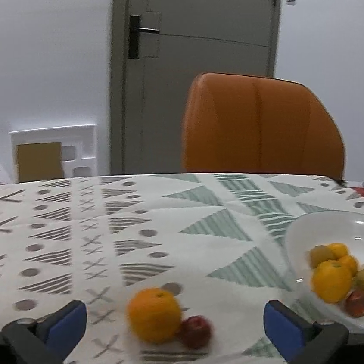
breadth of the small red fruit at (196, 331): 1.0 inches
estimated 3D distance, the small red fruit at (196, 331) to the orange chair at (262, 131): 27.1 inches
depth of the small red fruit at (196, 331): 8.8 inches
